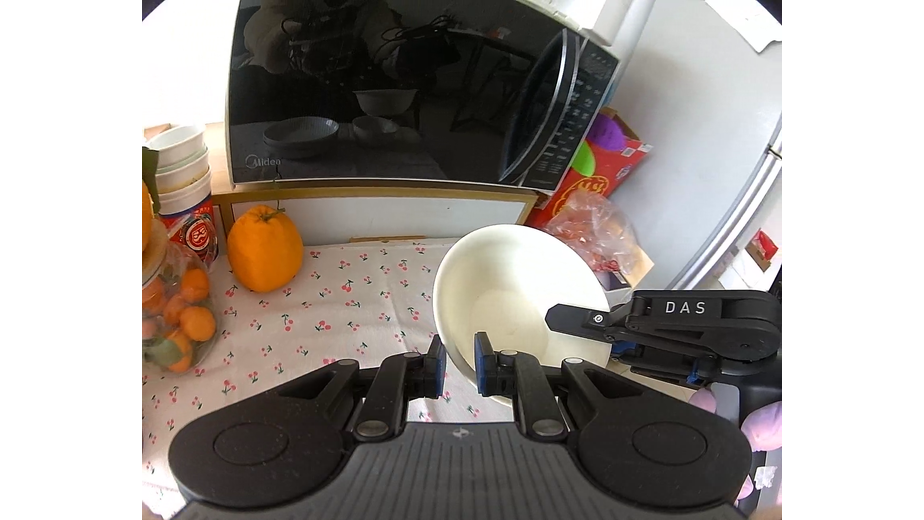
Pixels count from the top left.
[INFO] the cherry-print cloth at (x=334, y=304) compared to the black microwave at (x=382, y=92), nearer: the black microwave
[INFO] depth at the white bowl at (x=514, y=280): 20.2 cm
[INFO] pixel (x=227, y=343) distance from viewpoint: 23.8 cm
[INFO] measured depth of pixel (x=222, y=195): 27.9 cm
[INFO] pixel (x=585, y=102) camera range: 32.6 cm
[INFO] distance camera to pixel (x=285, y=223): 28.3 cm
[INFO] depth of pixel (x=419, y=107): 27.9 cm
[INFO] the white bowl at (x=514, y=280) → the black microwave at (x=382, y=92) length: 22.2 cm
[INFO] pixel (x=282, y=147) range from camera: 24.1 cm
